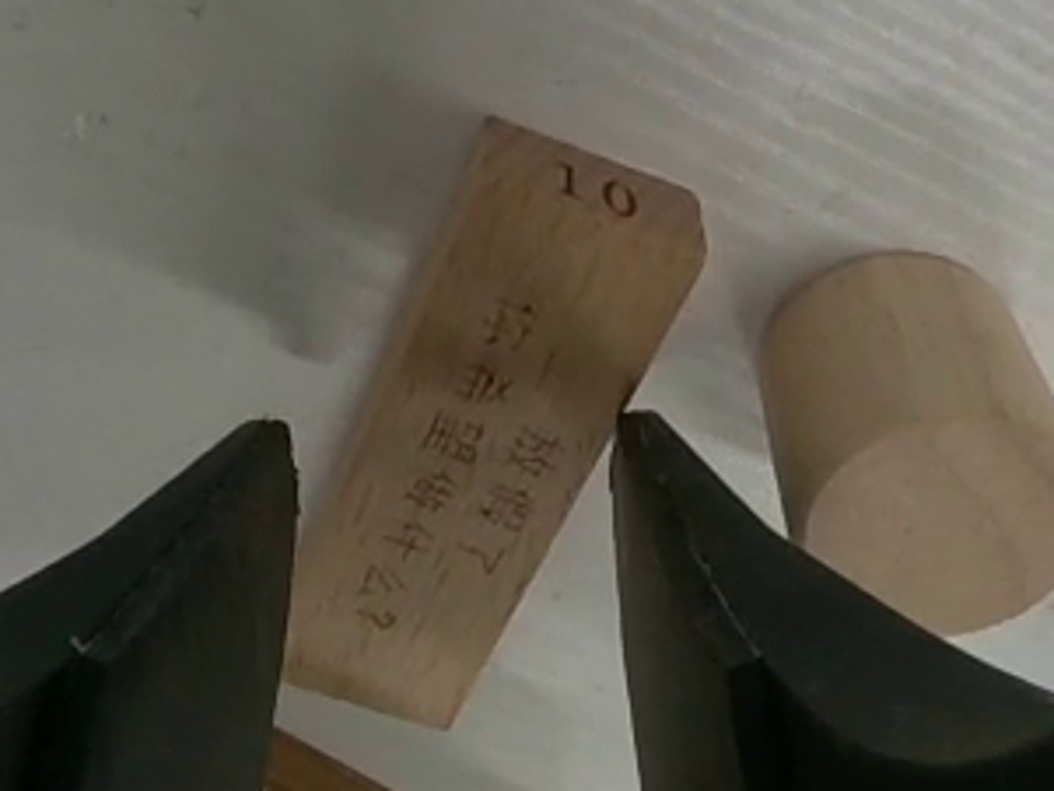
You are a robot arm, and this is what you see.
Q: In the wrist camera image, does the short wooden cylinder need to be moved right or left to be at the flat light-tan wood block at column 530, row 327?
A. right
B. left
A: B
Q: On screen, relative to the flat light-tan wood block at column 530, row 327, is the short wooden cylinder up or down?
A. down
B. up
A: A
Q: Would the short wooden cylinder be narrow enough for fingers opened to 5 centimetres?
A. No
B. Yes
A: B
